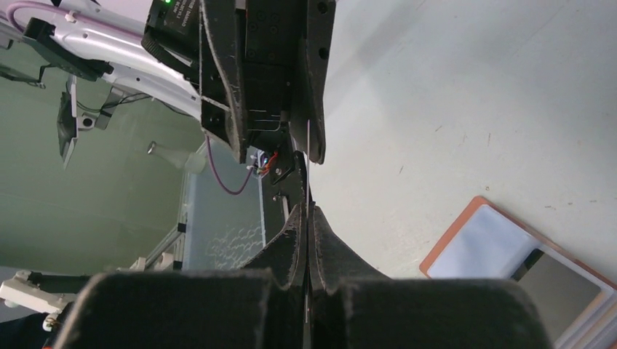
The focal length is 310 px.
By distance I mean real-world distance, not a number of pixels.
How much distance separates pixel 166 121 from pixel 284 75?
1533 millimetres

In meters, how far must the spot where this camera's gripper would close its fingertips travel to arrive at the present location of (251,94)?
0.123

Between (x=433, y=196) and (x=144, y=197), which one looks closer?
(x=433, y=196)

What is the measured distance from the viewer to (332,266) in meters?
0.078

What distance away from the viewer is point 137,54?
40.6cm

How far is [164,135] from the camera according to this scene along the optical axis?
158.7 cm

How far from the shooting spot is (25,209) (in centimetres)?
146.2

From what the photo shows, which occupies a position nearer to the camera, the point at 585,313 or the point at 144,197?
the point at 585,313

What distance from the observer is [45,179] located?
4.723ft

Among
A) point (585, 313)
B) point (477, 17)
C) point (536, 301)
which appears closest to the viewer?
point (585, 313)

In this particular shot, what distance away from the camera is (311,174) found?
1.875ft

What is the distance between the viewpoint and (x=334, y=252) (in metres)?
0.088

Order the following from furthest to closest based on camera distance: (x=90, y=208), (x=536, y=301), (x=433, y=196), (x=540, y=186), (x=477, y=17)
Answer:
(x=90, y=208), (x=477, y=17), (x=433, y=196), (x=540, y=186), (x=536, y=301)

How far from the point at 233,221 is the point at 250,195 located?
0.249ft

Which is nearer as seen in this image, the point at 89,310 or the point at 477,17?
the point at 89,310

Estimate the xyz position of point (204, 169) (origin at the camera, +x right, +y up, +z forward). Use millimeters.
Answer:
(-341, 16, 1004)

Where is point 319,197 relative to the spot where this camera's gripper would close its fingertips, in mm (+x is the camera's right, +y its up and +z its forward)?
(15, -22, 386)

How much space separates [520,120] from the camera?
32.9 centimetres

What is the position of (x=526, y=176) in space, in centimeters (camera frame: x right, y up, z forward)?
(21.3, -0.2, 30.8)

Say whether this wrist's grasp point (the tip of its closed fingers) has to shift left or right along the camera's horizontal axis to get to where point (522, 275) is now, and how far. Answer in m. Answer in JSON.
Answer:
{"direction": "right", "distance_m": 0.185}

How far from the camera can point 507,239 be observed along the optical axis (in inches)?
11.45

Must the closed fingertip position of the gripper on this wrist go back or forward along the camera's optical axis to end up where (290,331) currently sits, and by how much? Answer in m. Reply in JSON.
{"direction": "back", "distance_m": 0.099}

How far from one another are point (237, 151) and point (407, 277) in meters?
0.278

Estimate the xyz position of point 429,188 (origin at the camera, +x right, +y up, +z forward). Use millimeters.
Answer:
(145, -17, 384)

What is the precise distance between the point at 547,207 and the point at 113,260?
6.426 ft

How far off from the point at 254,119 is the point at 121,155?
5.123 ft

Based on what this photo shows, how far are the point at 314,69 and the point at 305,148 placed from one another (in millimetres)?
53
